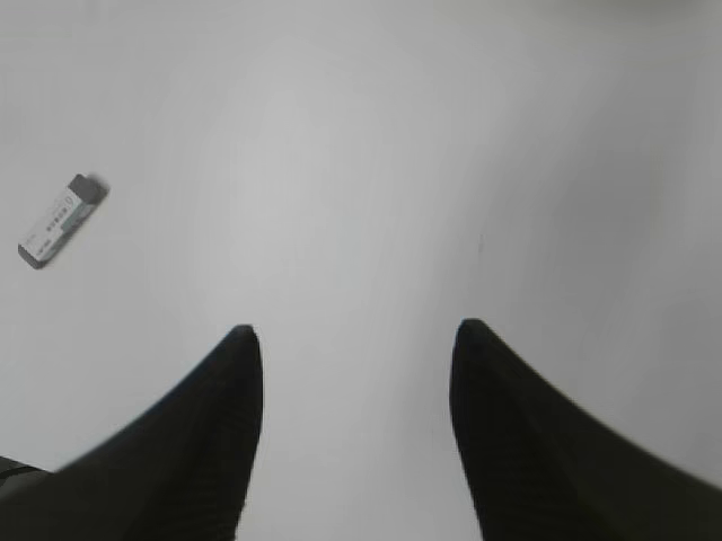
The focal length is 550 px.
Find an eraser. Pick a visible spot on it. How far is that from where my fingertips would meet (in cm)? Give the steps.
Where the fingertips would meet: at (357, 366), depth ~ 12.1 cm
Eraser: at (84, 194), depth ~ 30.4 cm
Forward = object depth - fingertip depth = 30.4 - 12.1 = 18.3 cm
Right of the fingertips ~ -15.1 cm
Down from the fingertips ~ -5.6 cm
Total distance = sqrt(forward**2 + right**2 + down**2) = sqrt(18.3**2 + (-15.1)**2 + (-5.6)**2) = 24.4 cm
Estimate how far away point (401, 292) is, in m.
0.307
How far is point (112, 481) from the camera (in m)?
0.066
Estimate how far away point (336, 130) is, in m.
0.296
